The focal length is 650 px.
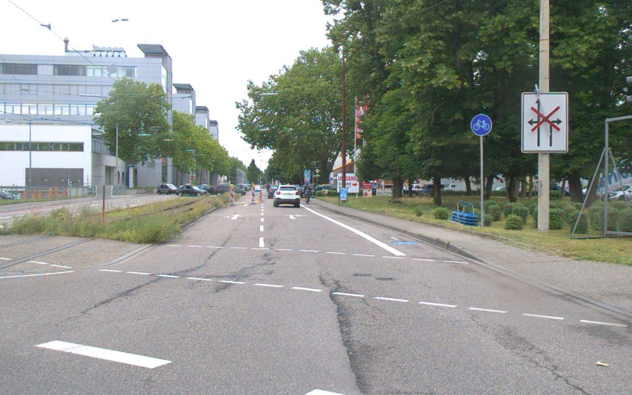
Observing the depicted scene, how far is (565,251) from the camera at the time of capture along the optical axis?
536 inches

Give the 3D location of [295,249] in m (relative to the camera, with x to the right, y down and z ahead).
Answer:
(-0.45, 1.09, 14.57)

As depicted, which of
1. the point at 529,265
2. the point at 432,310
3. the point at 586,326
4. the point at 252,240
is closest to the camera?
the point at 586,326

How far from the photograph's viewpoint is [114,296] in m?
8.63

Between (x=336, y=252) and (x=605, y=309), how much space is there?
6682 mm

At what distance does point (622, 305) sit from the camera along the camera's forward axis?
8403mm

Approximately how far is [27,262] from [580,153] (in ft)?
98.6

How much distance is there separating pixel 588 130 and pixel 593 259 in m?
26.2

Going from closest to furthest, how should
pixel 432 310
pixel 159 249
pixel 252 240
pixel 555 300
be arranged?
pixel 432 310, pixel 555 300, pixel 159 249, pixel 252 240

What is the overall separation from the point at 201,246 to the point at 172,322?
28.2ft

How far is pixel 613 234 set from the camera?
55.1ft

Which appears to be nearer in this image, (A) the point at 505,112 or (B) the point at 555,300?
(B) the point at 555,300

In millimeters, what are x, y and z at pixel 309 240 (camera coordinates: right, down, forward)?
(-154, 1040, 16607)

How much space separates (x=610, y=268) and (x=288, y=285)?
5.82 m

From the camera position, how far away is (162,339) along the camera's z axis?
6.29 metres

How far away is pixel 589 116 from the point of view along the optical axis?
3464 cm

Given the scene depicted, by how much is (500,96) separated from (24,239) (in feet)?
102

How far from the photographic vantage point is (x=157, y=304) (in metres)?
8.05

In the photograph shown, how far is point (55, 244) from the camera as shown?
15656 mm

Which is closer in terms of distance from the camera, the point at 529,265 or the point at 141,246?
the point at 529,265

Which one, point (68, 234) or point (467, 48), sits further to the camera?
point (467, 48)

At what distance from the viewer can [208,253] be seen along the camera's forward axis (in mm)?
14003

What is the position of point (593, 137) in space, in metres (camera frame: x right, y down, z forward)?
(14.98, -3.09, 34.78)
